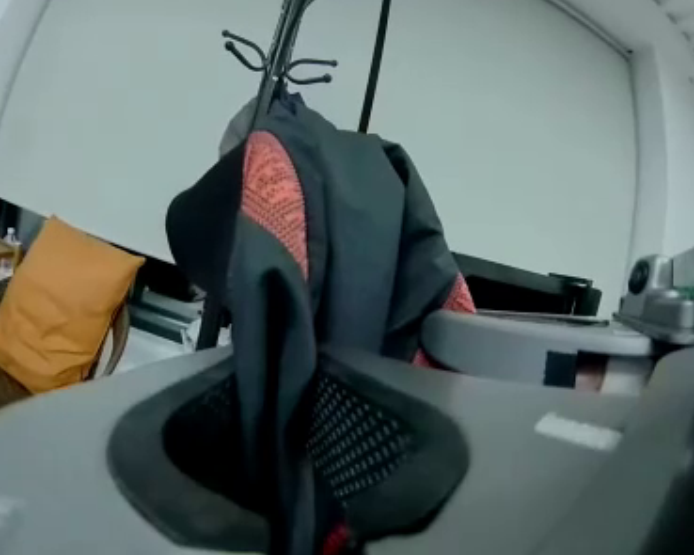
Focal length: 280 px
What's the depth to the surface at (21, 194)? 71.6 centimetres
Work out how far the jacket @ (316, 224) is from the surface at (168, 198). 103.4 centimetres
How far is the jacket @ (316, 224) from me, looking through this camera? 11.2 centimetres
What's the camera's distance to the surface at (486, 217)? 114.1 centimetres
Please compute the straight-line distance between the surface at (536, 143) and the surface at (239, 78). 133.8 centimetres
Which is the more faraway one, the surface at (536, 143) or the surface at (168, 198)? The surface at (536, 143)
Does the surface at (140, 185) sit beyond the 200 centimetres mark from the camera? No
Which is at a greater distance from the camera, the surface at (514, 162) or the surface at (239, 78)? The surface at (514, 162)
